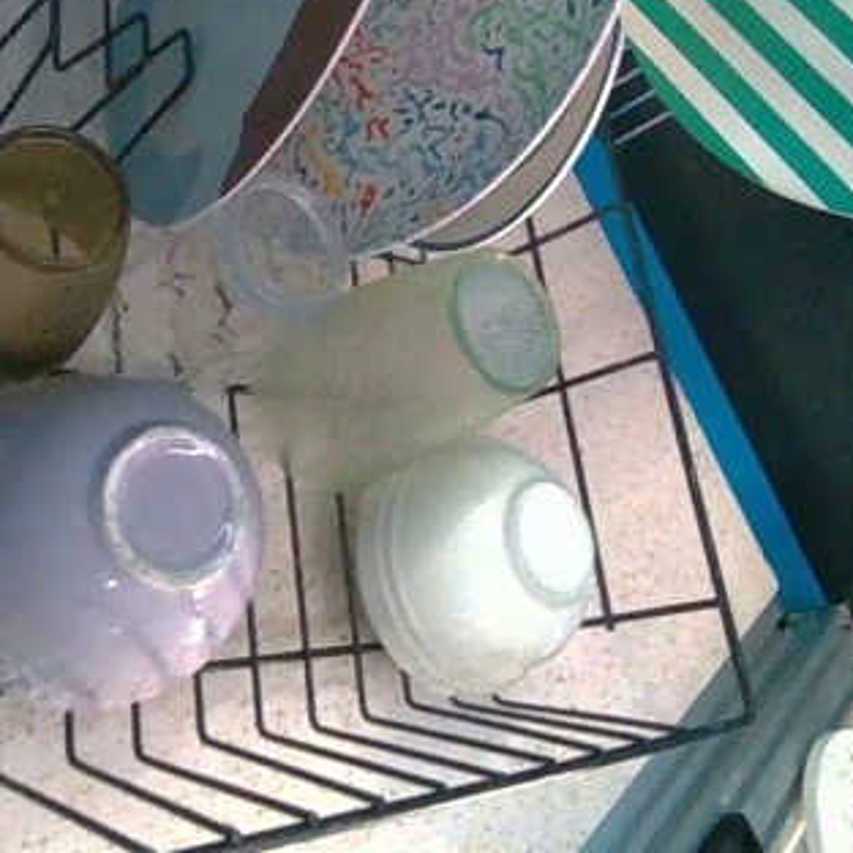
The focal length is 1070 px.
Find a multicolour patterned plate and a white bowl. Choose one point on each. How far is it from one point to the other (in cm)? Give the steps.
Multicolour patterned plate: at (467, 55), depth ≈ 39.9 cm
White bowl: at (475, 540), depth ≈ 42.4 cm
Offset in the image plane ≈ 18.8 cm
Depth offset = 42.4 − 39.9 = 2.5 cm
Distance = √(offset in the image plane² + depth offset²) = √(18.8² + 2.5²) = 19.0 cm
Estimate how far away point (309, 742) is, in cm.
43.2
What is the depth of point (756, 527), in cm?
73.3
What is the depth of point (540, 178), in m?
0.45
